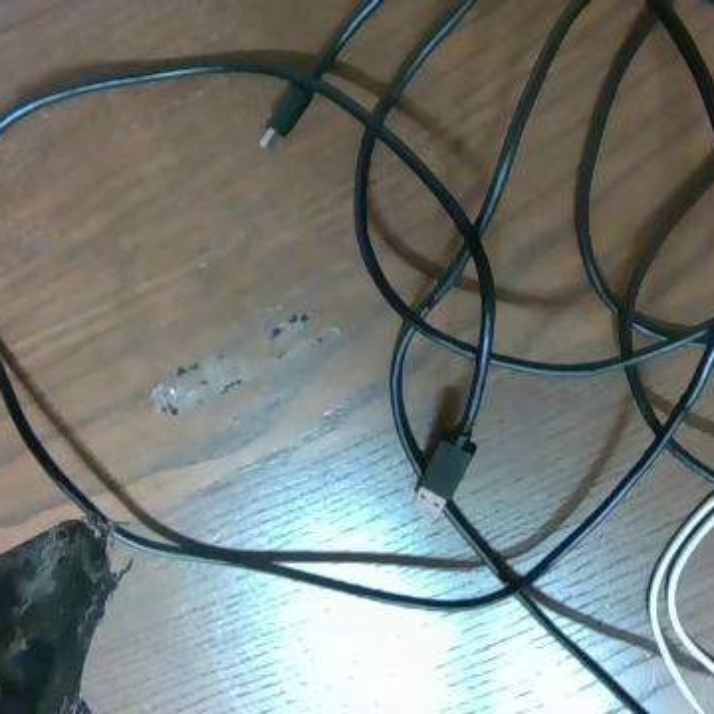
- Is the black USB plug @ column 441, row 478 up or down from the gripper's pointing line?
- The gripper should go down.
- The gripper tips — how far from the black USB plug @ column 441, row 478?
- That's about 161 mm.
